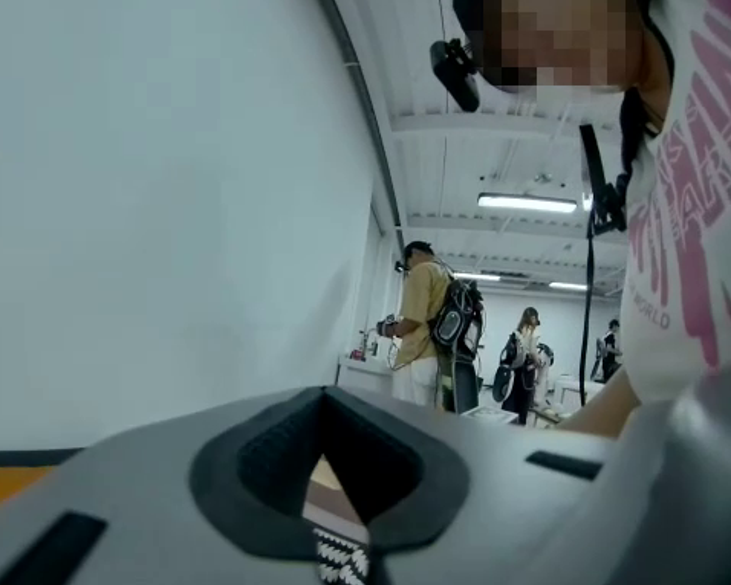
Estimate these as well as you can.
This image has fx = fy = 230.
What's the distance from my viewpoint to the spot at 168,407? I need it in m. 0.356 m, roughly.
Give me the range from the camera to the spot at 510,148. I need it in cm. It's 180.9 cm away.
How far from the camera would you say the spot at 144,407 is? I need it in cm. Close to 29.8 cm.
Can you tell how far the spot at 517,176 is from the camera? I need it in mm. That's 2144 mm.
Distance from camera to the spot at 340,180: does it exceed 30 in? yep
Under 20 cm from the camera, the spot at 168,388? nope
